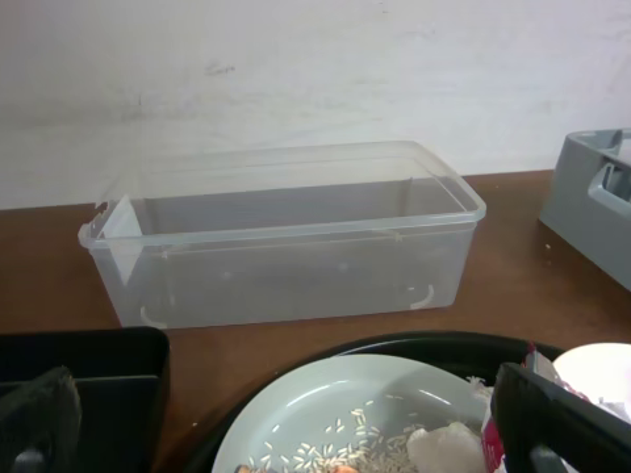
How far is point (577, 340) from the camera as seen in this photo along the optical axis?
0.35m

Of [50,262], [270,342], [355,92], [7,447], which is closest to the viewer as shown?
[7,447]

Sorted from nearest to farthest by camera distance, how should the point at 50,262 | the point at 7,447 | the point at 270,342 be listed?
the point at 7,447
the point at 270,342
the point at 50,262

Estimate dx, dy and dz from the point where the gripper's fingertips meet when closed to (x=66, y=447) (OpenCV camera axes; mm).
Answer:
(-46, 11, -8)

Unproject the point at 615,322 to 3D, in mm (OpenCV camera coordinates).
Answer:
(248, 71, 365)

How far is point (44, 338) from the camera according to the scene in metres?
0.30

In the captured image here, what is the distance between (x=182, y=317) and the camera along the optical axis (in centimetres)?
35.7

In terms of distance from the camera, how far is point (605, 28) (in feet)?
1.90

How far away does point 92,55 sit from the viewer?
1.673 feet

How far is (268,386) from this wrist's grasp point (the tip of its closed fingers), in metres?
0.18

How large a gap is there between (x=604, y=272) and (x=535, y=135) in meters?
0.28

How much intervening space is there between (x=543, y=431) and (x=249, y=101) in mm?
547

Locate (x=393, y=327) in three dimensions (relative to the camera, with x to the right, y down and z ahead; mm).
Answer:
(66, 78, 367)

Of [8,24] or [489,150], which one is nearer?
[8,24]

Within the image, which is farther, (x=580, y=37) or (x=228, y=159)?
(x=580, y=37)

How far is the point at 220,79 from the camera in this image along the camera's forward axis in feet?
1.79

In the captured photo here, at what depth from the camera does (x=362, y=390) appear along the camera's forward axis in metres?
0.27

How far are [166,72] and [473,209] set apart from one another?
41.4 cm

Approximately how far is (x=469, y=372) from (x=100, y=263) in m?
0.29

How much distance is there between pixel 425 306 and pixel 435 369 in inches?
4.19

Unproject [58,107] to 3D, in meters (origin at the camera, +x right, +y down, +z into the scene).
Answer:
(-0.334, -0.168, 0.532)

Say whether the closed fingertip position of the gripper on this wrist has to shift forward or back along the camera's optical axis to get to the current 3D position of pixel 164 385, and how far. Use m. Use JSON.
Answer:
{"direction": "forward", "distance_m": 0.185}

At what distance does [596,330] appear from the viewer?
358 mm

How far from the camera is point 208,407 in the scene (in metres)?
0.29

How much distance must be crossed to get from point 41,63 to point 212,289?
0.40 meters

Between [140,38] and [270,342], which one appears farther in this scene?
[140,38]

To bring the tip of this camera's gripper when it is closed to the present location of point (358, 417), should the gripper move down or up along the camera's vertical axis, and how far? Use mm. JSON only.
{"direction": "down", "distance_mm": 74}
